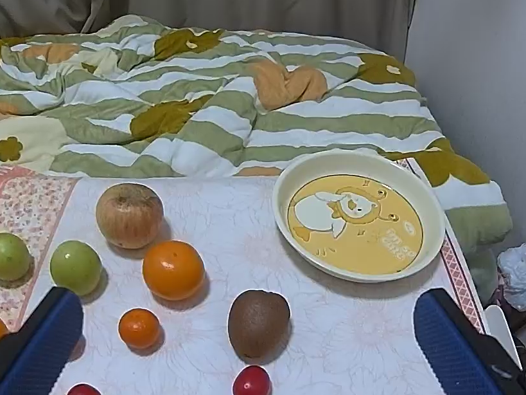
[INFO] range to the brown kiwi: 32.1 cm.
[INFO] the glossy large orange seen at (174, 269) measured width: 5.8 cm.
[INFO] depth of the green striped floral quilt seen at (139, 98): 98.5 cm.
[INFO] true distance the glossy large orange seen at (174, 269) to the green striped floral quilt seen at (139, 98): 73.4 cm.
